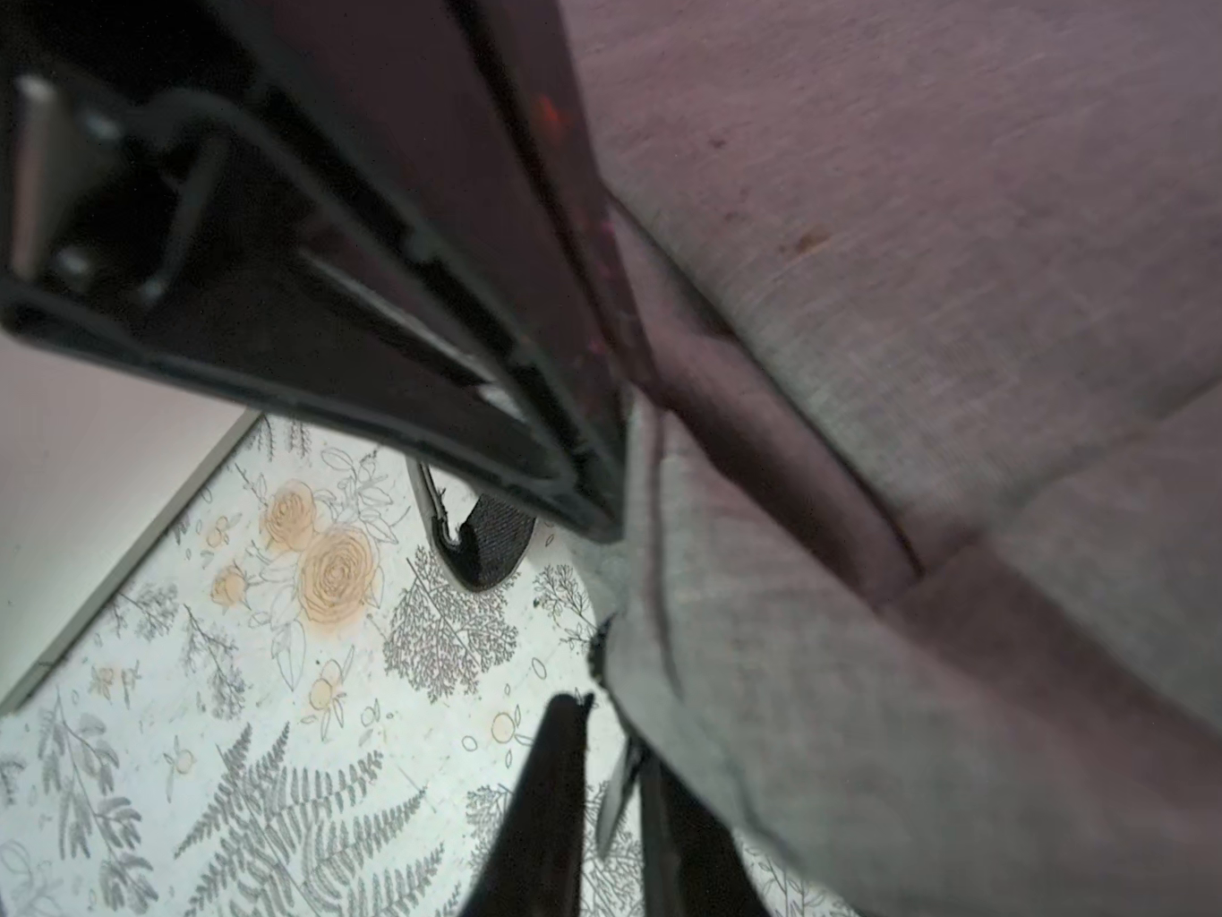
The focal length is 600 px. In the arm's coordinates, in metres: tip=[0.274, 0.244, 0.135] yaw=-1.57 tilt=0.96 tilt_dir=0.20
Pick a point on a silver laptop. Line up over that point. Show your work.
Silver laptop: at (52, 461)
Where the gripper would land: (703, 728)
Error right in the image ≈ -0.343 m
Error up in the image ≈ 0.113 m
Image right, in the arm's axes = (cos(yaw), sin(yaw)) = (cos(-1.57), sin(-1.57)) = (0.001, -1.000)
Image up, in the arm's axes = (-sin(yaw), cos(yaw)) = (1.000, 0.001)
Move = error right × image right + error up × image up = -0.343 × (0.001, -1.000) + 0.113 × (1.000, 0.001) = (0.113, 0.343) m
Goal = tip + move = (0.274, 0.244) + (0.113, 0.343) = (0.387, 0.587) m
Length of the move = √(0.113² + 0.343²) = 0.361 m
Lined up already (within 0.02 m)? 0.361 ≥ 0.02, so no
